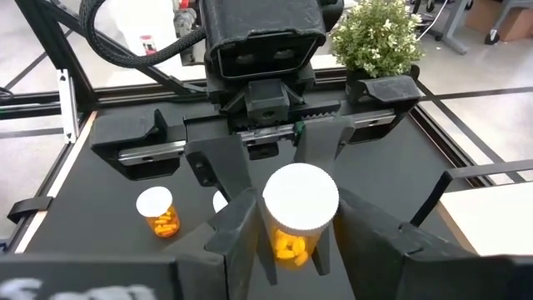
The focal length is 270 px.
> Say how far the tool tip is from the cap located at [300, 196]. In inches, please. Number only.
0.5
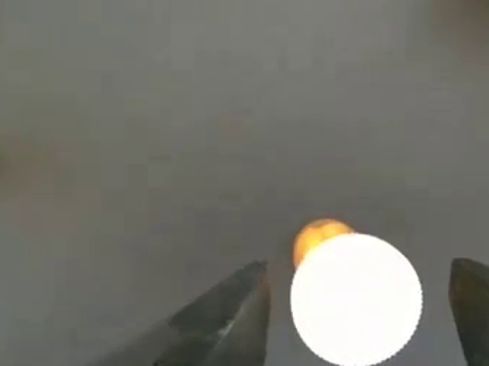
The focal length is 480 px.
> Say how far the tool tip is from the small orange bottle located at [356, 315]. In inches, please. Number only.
0.7
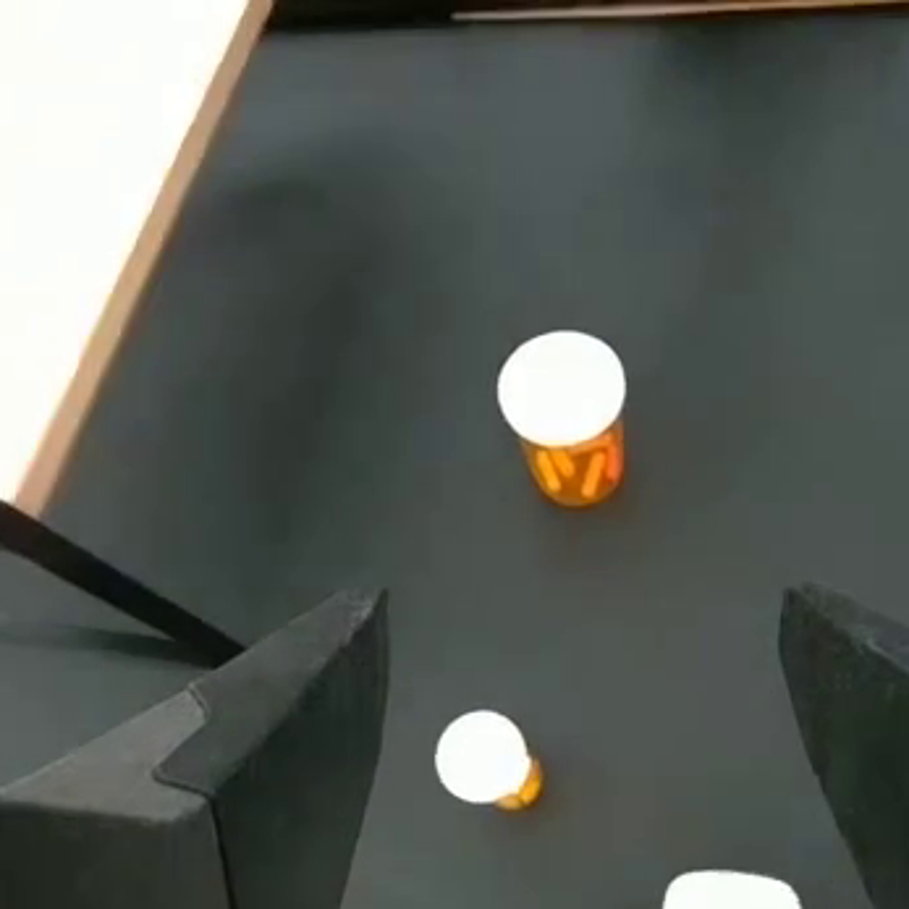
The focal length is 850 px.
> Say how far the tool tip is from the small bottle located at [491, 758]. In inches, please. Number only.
6.6
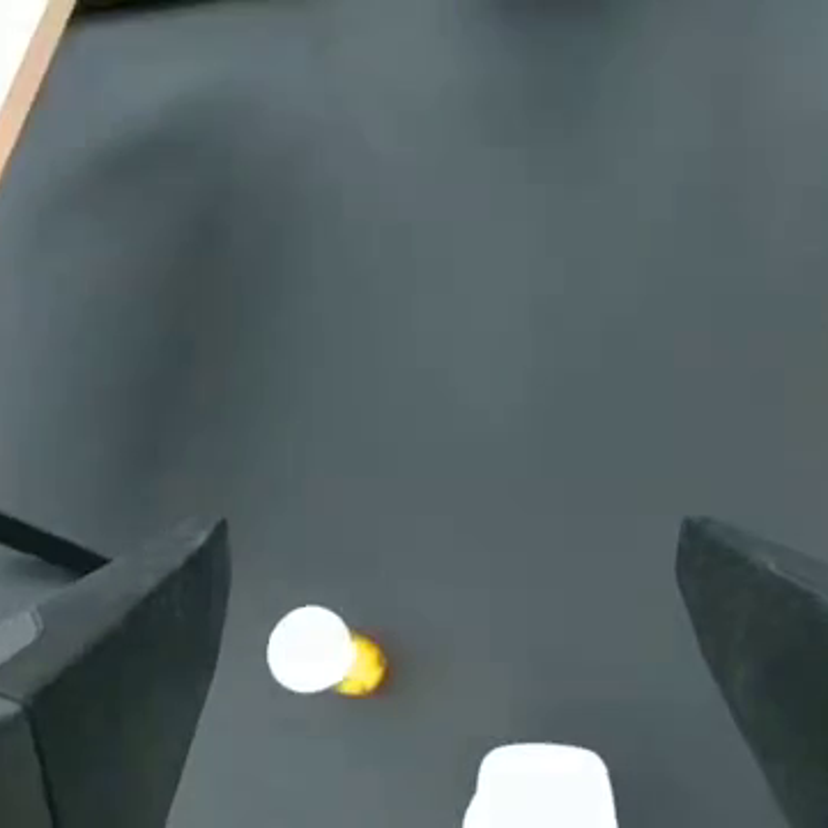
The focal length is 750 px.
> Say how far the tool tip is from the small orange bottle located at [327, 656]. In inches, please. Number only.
6.0
